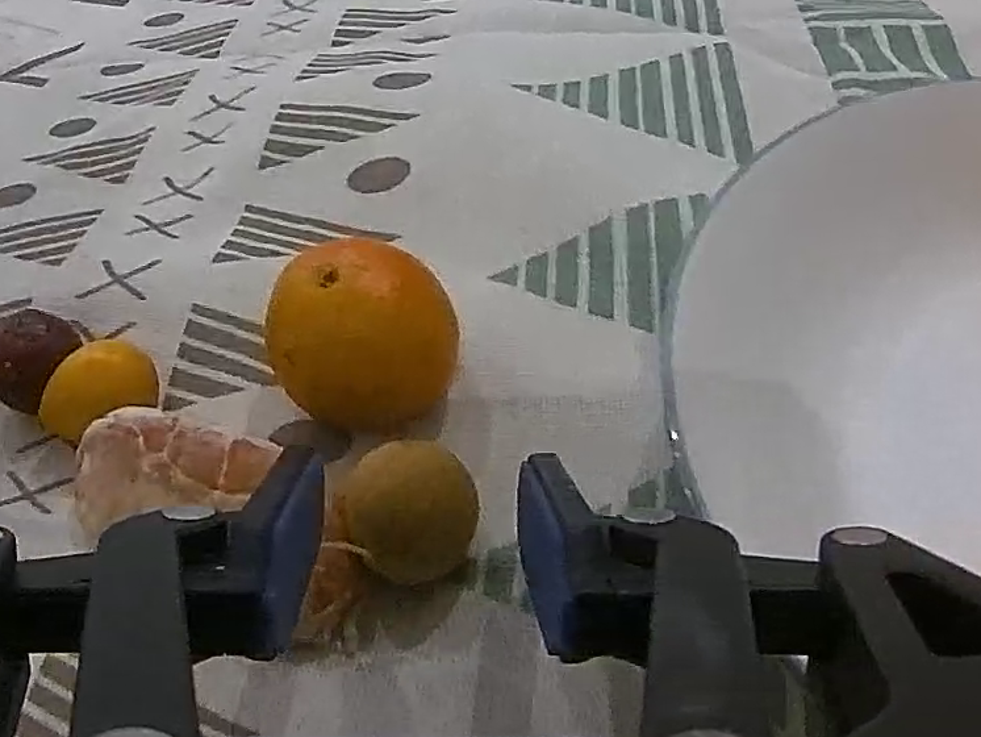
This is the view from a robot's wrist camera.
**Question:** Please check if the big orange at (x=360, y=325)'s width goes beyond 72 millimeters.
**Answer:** No

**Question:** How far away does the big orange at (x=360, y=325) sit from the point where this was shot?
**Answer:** 197 millimeters

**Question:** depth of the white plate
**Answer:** 199 millimeters

